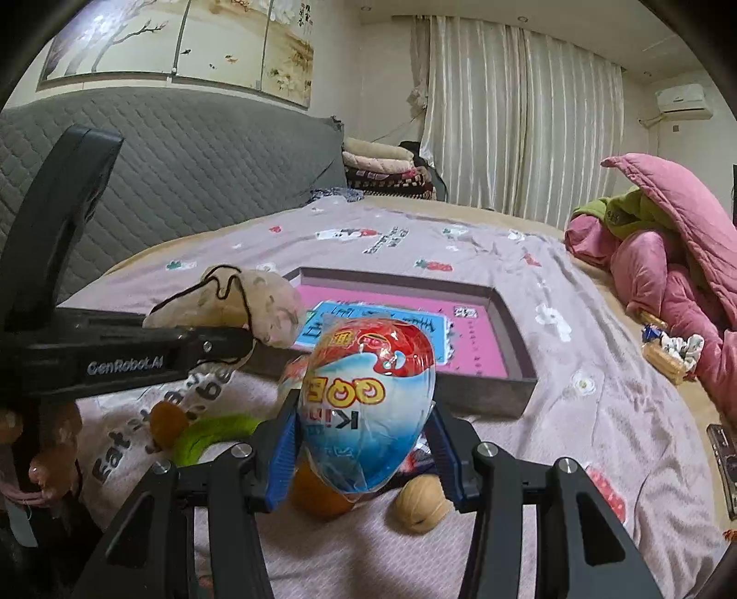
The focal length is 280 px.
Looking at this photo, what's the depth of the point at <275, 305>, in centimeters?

16.3 cm.

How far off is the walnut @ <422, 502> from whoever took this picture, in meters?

0.128 m.

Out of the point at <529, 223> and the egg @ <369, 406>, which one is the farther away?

The point at <529, 223>.

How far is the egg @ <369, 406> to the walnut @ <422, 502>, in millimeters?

89 mm.

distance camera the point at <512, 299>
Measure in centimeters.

42.1 cm.

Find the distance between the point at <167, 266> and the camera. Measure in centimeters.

48.9 cm.

